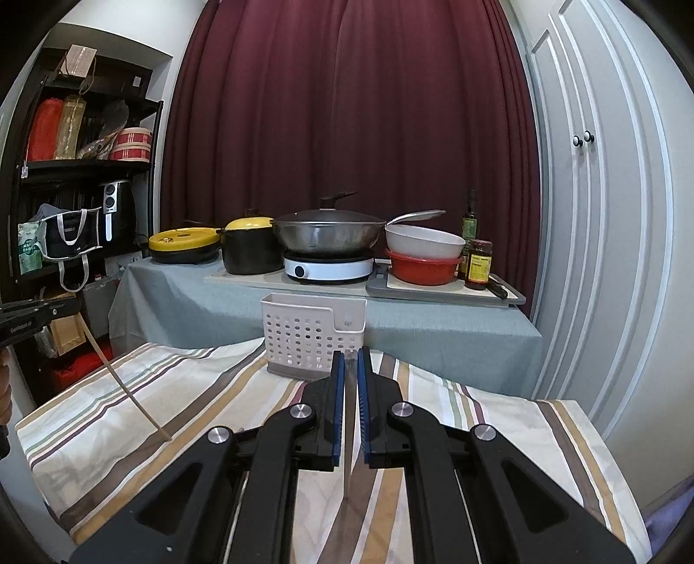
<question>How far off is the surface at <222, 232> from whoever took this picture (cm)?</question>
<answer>~75.8cm</answer>
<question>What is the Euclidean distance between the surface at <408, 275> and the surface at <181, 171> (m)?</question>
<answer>~1.258m</answer>
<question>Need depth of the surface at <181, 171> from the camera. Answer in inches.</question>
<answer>~42.3in</answer>
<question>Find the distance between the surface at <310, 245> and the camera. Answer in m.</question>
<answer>~0.645m</answer>
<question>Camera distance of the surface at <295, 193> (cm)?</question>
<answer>~110.0cm</answer>
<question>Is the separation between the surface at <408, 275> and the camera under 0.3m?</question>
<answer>No</answer>
